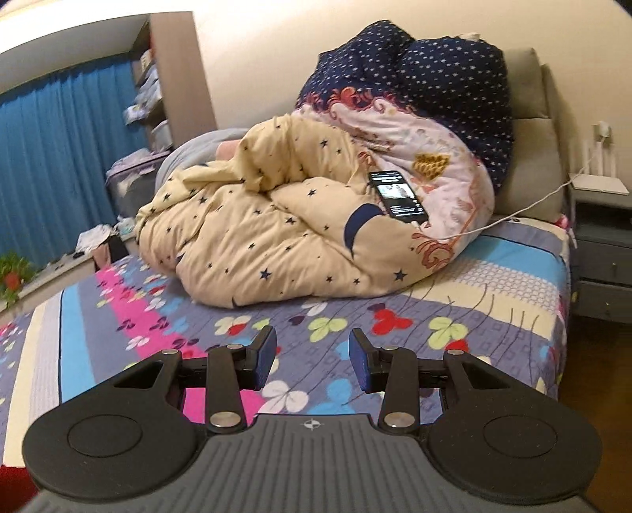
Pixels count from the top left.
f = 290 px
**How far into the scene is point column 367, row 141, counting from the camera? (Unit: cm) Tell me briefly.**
70.4 cm or so.

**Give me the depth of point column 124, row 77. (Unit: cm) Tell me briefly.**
Roughly 194.1 cm from the viewpoint.

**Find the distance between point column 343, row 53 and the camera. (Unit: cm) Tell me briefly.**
71.9 cm from the camera.

